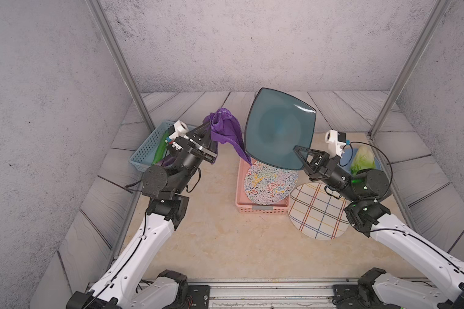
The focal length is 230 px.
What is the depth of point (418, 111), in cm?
94.2
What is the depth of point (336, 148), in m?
0.60
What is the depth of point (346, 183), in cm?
58.0
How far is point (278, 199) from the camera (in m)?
0.90
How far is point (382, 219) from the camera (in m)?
0.54
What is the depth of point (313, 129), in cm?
61.2
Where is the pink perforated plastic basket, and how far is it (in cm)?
(244, 205), 88.9 cm
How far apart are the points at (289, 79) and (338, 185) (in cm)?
61.2
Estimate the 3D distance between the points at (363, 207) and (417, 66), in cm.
75.5
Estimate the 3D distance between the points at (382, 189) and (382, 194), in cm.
1.1
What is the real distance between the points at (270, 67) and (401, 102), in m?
0.62
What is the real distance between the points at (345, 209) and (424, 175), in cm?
54.6
